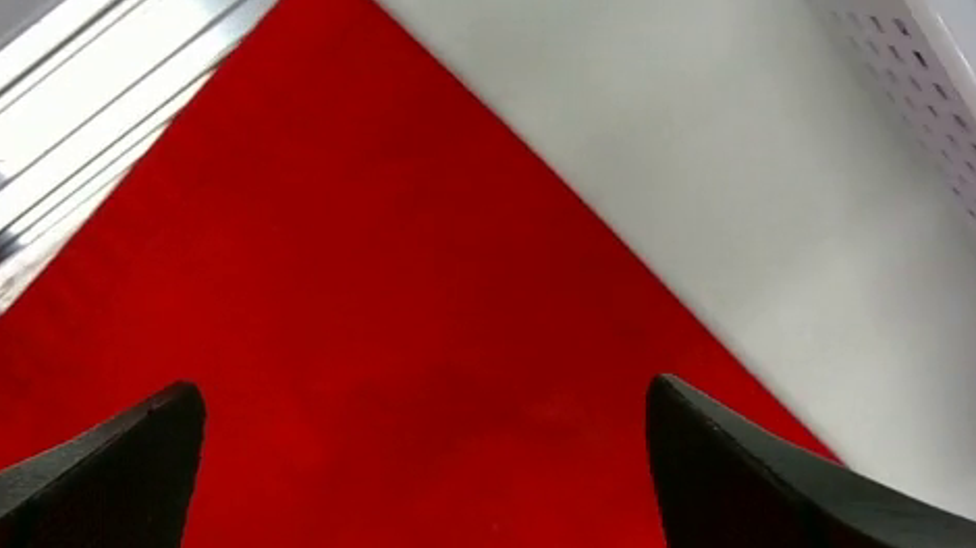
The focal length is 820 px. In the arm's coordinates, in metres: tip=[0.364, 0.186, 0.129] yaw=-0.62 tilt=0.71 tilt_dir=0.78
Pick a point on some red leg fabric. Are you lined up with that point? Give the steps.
Red leg fabric: at (372, 250)
Spot straight below the gripper: (368, 287)
Gap right in the picture: about 0.001 m
Gap up in the picture: about 0.012 m
Picture right, in the arm's axes = (cos(yaw), sin(yaw)) = (cos(-0.62), sin(-0.62)) = (0.814, -0.581)
Picture up, in the arm's axes = (-sin(yaw), cos(yaw)) = (0.581, 0.814)
Move = gap right * picture right + gap up * picture up = 0.001 * (0.814, -0.581) + 0.012 * (0.581, 0.814) = (0.008, 0.009) m
New position = tip + move = (0.364, 0.186) + (0.008, 0.009) = (0.372, 0.195) m
Length of the move = sqrt(0.008^2 + 0.009^2) = 0.012 m
Lined up (within 0.02 m)? 0.012 < 0.02, so yes
